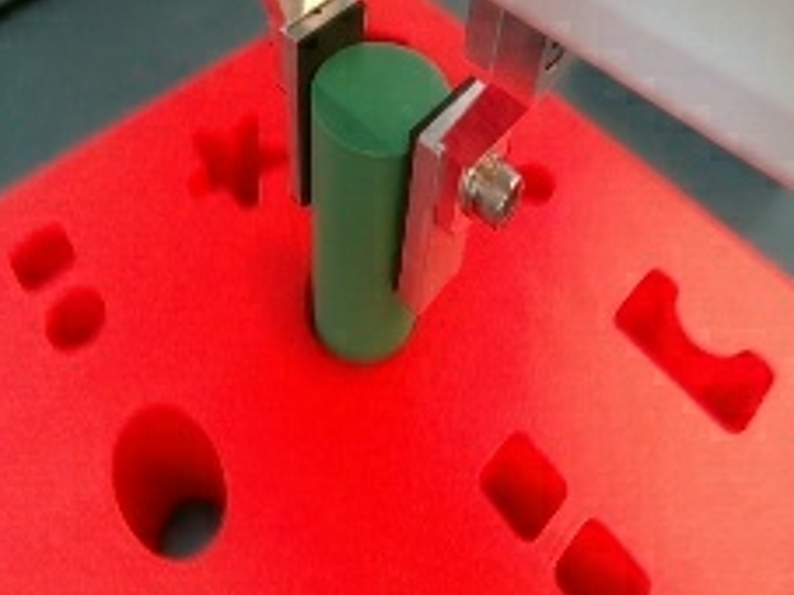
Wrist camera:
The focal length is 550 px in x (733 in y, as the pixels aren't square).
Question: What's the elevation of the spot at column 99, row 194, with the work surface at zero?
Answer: 49 mm

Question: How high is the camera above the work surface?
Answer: 184 mm

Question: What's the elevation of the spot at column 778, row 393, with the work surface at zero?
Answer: 50 mm

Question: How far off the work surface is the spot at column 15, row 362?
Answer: 49 mm

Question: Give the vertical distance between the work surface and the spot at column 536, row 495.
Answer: 40 mm

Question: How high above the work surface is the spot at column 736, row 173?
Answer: 0 mm

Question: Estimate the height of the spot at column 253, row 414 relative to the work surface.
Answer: 50 mm

